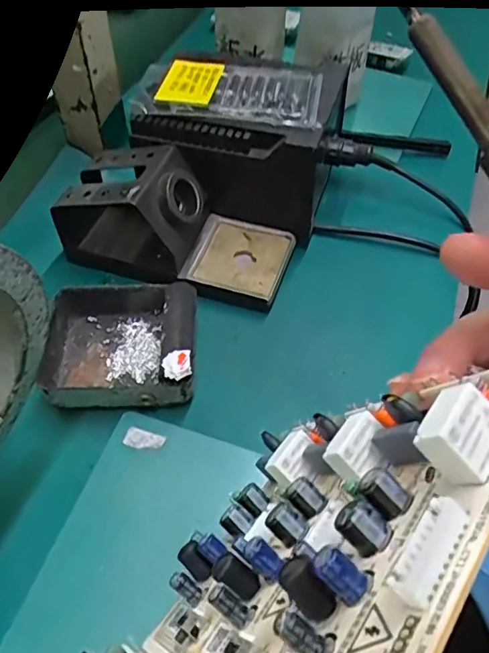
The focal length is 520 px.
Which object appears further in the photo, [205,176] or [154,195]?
[205,176]

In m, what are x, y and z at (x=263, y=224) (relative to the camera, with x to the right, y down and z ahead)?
(0.015, -0.078, 0.400)

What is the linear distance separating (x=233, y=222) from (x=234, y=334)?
9.8 centimetres

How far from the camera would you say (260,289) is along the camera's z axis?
1.195 ft

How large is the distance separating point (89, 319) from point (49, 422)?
0.079 metres

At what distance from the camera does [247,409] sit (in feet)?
1.064

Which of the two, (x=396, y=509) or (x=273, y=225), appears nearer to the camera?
(x=396, y=509)

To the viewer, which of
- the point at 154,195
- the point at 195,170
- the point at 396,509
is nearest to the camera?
the point at 396,509

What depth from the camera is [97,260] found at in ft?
1.283

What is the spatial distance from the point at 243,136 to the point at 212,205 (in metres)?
0.064

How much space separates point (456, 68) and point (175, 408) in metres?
0.238

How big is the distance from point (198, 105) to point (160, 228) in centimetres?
9.1

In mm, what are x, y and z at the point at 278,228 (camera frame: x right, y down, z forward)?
(26, -74, 397)

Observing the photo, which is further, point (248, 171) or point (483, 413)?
point (248, 171)

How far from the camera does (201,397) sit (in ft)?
1.073

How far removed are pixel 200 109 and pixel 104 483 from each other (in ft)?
0.832

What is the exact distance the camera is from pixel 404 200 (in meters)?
0.432

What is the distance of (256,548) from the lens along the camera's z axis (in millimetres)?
157

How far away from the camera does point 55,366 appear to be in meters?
0.331

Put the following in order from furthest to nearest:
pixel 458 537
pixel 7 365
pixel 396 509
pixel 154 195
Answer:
pixel 154 195 > pixel 7 365 > pixel 396 509 > pixel 458 537

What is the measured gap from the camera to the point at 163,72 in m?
0.375

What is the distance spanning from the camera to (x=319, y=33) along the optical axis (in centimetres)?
45.4

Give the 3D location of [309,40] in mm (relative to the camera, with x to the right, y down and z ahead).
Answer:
(58, -257, 471)
